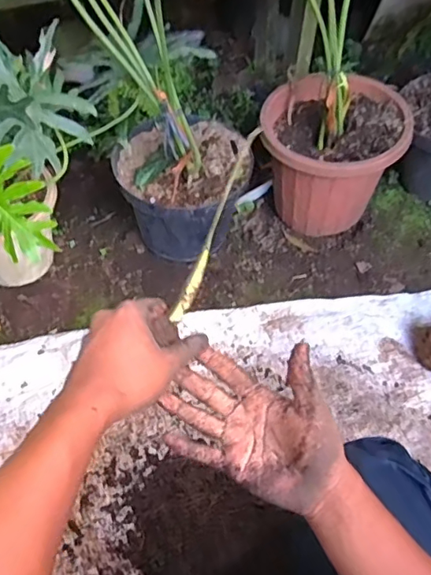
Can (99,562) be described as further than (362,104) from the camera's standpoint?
No

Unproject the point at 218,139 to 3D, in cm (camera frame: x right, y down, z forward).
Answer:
(0.4, -29.6, 111.1)

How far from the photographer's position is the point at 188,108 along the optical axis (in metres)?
1.434

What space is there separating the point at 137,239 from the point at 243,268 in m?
0.249

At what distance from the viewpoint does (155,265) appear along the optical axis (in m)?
1.136

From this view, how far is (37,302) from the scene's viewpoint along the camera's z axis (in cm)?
107.0

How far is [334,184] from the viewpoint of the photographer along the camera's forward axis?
3.509 ft

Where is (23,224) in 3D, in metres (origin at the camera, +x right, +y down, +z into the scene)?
(-0.250, -0.080, 0.677)

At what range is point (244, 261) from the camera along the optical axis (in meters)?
1.165

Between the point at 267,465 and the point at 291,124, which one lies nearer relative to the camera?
the point at 267,465

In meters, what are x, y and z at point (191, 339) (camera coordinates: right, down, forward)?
(-0.022, 0.048, 0.458)

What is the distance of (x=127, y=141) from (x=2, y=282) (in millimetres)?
389

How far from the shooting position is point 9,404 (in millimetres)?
911

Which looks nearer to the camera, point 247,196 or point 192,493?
point 192,493

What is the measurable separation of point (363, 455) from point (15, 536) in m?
0.464

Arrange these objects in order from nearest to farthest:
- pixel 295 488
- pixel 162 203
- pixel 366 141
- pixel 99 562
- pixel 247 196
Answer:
pixel 295 488 < pixel 99 562 < pixel 162 203 < pixel 366 141 < pixel 247 196

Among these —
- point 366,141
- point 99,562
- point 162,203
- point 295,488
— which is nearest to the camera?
point 295,488

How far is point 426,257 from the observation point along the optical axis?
3.821 ft

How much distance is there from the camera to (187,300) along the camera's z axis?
0.470 meters

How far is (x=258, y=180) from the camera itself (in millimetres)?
1395

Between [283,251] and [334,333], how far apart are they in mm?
258

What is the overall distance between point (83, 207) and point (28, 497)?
1049 mm

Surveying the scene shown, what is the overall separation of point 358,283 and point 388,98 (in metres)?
0.382
